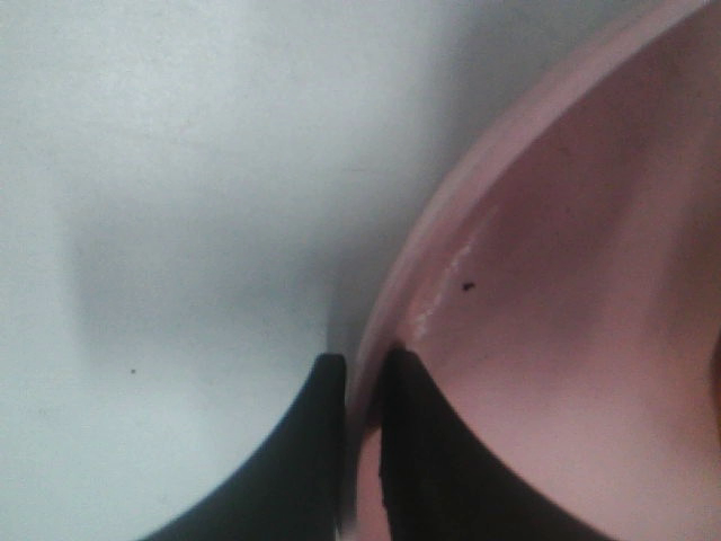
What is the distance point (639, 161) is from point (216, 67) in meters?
0.081

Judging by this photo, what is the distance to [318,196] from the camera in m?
0.112

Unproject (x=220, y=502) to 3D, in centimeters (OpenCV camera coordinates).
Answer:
(-1.7, 3.0, 6.7)

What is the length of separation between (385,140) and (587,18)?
0.042m

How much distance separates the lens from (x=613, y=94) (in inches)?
4.02

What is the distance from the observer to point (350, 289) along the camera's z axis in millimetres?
121

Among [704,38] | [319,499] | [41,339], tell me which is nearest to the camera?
[319,499]

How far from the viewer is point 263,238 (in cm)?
11.5

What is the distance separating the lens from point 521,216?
110 mm

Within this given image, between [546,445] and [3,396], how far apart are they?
125 mm

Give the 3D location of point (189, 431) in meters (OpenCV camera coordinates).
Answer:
(-0.041, 0.043, 0.135)

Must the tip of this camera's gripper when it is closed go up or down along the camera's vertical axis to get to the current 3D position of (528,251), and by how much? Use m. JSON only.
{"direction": "up", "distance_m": 0.031}

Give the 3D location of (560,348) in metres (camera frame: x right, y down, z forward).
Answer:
(0.044, 0.022, 0.125)

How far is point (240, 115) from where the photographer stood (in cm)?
10.5

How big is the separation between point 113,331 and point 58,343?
12 mm

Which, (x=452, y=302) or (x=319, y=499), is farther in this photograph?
(x=452, y=302)

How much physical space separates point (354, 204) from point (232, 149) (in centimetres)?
2.6

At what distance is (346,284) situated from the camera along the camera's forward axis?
0.121 meters

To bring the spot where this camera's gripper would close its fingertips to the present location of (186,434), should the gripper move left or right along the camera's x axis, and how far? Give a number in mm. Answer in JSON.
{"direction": "left", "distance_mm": 42}

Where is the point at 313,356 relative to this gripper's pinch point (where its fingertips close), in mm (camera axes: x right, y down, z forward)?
(-11, -7, 8)

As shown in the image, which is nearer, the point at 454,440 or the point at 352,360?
the point at 454,440

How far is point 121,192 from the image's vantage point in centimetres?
10.9

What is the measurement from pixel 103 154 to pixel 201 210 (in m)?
0.020

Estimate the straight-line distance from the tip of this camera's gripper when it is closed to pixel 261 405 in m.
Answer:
0.027

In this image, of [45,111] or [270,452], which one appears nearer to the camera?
[270,452]

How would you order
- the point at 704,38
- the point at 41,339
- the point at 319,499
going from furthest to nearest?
the point at 41,339, the point at 704,38, the point at 319,499

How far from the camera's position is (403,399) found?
0.317 feet
